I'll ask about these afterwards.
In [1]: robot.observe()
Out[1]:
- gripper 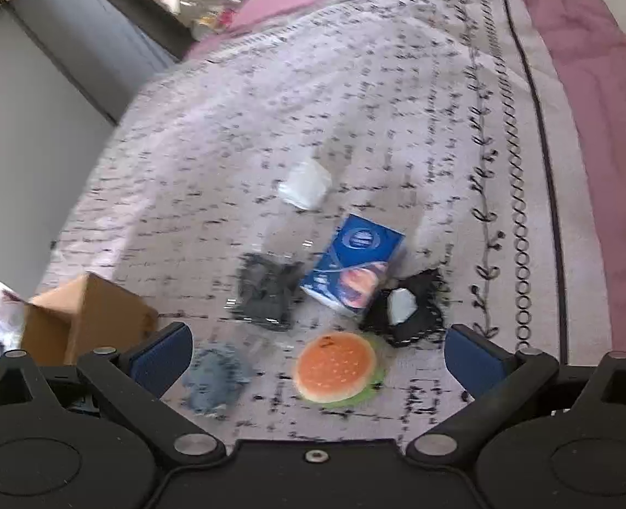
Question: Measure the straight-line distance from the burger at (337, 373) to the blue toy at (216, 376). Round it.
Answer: 11 cm

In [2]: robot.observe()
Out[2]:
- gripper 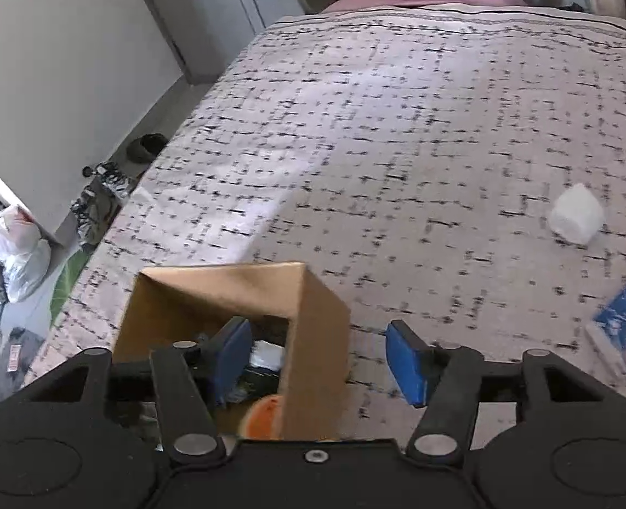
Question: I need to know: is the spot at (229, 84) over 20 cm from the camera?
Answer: Yes

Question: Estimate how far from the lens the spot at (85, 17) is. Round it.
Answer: 114 cm

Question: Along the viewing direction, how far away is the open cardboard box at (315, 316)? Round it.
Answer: 25 cm

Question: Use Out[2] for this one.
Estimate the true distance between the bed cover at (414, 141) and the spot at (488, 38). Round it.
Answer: 24 cm

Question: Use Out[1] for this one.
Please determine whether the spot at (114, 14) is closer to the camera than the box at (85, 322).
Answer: No

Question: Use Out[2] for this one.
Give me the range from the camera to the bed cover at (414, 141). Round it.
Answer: 42 cm

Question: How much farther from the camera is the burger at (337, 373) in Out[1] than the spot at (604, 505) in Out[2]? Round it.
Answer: 22 cm

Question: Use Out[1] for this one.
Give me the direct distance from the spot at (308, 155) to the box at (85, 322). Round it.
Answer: 27 cm

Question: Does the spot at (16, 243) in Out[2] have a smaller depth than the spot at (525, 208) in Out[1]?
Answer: No

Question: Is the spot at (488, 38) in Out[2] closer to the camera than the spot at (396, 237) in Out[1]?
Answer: No

